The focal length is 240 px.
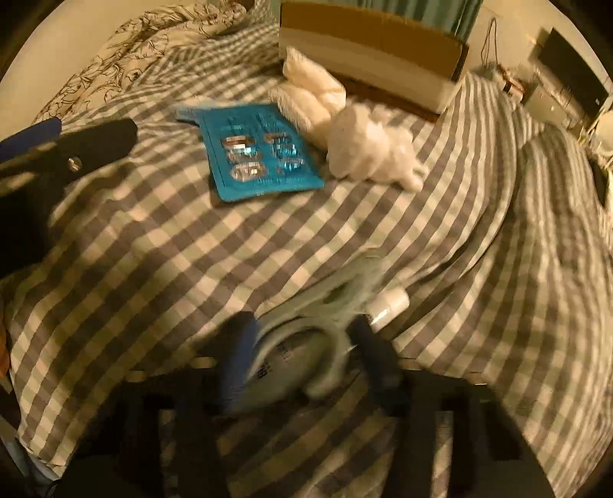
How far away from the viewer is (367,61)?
6.96 inches

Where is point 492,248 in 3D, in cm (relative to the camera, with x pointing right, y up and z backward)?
(14.2, 0.7, -14.0)

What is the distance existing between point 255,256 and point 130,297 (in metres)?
0.071

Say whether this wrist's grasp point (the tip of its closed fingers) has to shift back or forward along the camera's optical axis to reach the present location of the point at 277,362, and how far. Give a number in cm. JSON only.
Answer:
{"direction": "back", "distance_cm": 2.7}

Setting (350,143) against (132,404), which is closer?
(132,404)

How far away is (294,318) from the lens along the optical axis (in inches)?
4.40

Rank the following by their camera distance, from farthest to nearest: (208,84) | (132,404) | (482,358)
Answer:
(208,84) > (482,358) > (132,404)

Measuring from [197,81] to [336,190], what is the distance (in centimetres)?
24.2

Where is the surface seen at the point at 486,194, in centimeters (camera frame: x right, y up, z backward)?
(16.4, 5.7, -16.4)

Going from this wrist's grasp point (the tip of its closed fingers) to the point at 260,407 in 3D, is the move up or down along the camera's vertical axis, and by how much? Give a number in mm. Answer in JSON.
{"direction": "down", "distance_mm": 32}

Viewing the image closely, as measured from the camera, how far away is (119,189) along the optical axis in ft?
0.311

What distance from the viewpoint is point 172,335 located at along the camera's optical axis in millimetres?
96

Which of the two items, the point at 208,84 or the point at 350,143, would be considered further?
the point at 208,84

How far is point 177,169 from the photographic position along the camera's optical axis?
0.115m

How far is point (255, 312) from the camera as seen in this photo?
0.371 feet

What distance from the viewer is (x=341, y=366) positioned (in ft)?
0.327

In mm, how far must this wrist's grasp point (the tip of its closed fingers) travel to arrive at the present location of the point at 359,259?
46

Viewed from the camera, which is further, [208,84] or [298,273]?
[208,84]

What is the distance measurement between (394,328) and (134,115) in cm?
29.4

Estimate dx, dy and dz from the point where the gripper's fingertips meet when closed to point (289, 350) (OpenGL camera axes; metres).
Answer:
(-0.009, -0.007, 0.024)

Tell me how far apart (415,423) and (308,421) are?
2.31 inches

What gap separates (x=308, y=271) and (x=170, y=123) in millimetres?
177

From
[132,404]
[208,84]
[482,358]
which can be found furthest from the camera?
[208,84]

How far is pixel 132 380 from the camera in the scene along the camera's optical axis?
0.062 metres

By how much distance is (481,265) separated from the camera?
133 mm

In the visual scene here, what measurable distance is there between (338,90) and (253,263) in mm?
154

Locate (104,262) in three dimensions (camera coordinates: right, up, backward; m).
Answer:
(-0.102, -0.003, -0.087)
